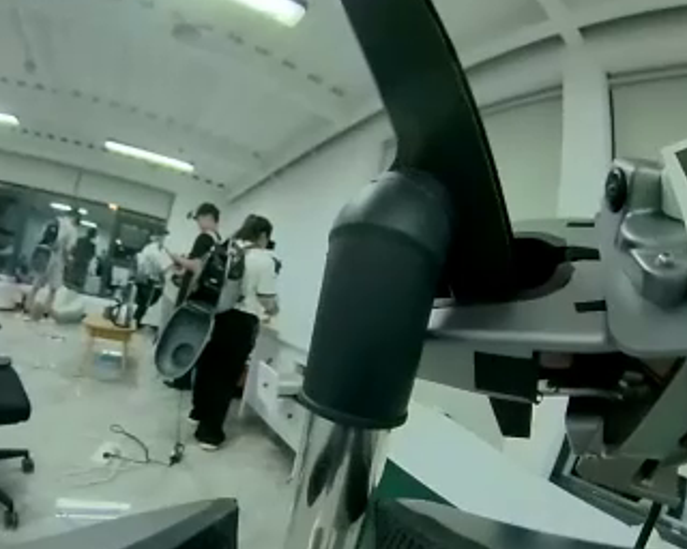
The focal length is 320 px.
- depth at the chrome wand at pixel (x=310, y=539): 0.08 meters
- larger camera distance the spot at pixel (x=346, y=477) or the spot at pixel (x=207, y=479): the spot at pixel (x=207, y=479)
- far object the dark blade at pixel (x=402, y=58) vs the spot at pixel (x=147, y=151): the spot at pixel (x=147, y=151)
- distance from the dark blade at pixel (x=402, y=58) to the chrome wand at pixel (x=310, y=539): 0.15 meters
